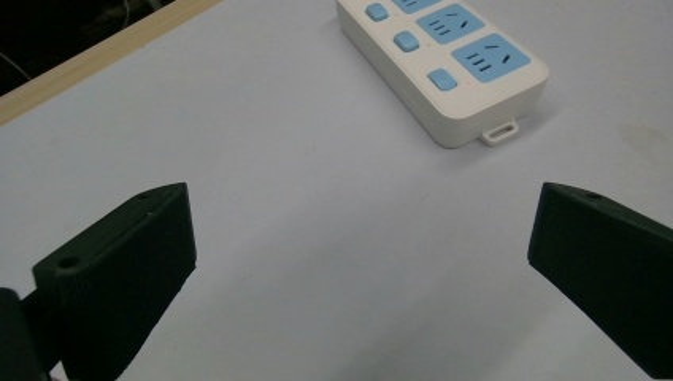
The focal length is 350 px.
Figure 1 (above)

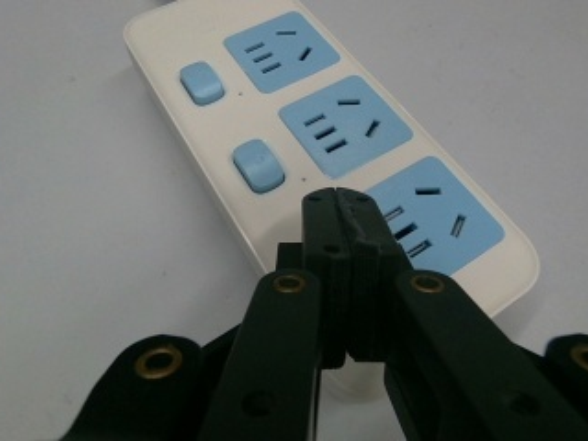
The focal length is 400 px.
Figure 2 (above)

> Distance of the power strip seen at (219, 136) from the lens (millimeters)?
133 mm
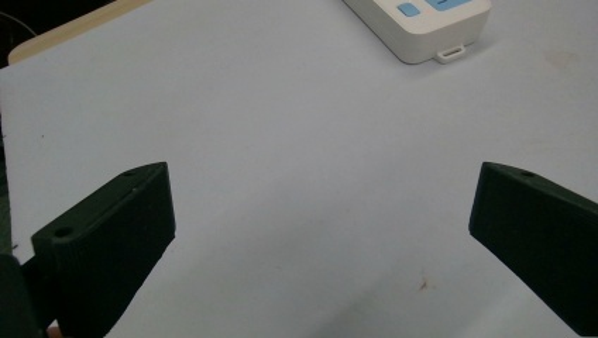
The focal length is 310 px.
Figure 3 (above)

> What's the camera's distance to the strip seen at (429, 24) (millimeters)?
224 mm
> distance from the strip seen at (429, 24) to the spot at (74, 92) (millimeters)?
319 mm
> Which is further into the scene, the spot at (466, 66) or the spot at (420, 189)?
the spot at (466, 66)
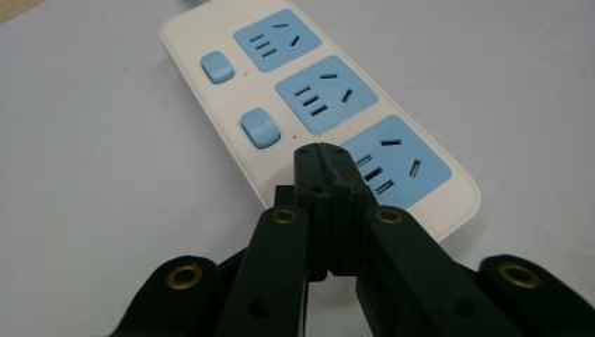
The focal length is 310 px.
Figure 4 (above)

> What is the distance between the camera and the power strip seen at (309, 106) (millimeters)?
131 mm
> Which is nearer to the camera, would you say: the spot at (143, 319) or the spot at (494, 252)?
the spot at (143, 319)
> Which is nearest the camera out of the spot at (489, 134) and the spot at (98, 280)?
the spot at (98, 280)
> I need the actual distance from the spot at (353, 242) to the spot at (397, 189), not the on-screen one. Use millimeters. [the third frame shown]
44 mm
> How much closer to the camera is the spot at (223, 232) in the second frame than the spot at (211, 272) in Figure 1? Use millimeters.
51 mm
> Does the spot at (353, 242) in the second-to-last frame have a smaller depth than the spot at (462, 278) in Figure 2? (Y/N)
N
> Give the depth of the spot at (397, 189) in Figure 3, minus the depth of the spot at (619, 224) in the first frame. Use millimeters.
120 mm
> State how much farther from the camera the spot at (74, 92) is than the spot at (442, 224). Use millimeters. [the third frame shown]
115 mm
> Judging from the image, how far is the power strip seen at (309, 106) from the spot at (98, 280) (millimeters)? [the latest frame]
118 mm
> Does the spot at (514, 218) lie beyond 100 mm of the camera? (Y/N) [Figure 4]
Y
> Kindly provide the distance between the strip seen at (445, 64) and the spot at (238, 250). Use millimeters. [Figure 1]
170 mm
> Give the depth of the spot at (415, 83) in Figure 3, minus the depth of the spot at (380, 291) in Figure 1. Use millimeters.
54 mm
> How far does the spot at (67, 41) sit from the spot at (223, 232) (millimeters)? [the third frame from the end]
135 mm
